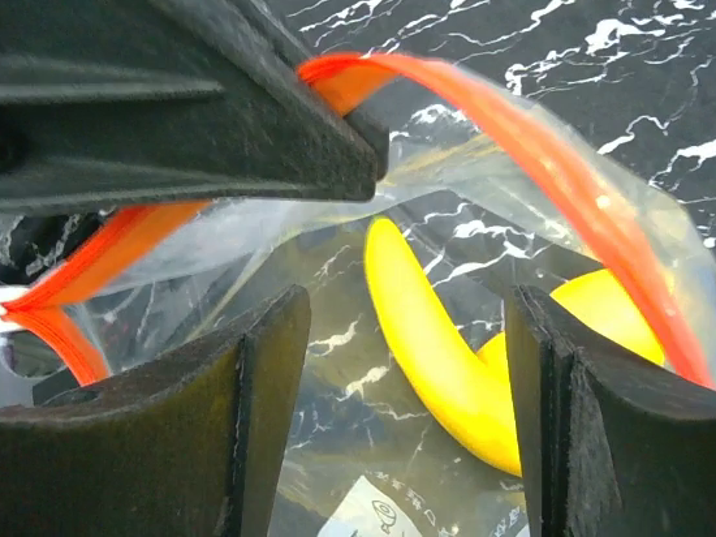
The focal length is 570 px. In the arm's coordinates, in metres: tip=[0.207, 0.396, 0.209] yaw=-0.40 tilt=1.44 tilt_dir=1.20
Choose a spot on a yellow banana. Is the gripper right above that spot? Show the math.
Yellow banana: pixel (457, 377)
Spot straight below the gripper: (486, 426)
Gap right in the picture ≈ -0.012 m
Gap up in the picture ≈ 0.024 m
Picture right, in the arm's axes = (cos(yaw), sin(yaw)) = (cos(-0.40), sin(-0.40)) = (0.921, -0.389)
Picture up, in the arm's axes = (-sin(yaw), cos(yaw)) = (0.389, 0.921)
Move = gap right × picture right + gap up × picture up = -0.012 × (0.921, -0.389) + 0.024 × (0.389, 0.921) = (-0.002, 0.027) m
Target = tip + move = (0.207, 0.396) + (-0.002, 0.027) = (0.205, 0.423) m
Length of the move = √((-0.002)² + 0.027²) = 0.027 m
Lined up (within 0.02 m)? 0.027 ≥ 0.02, so no
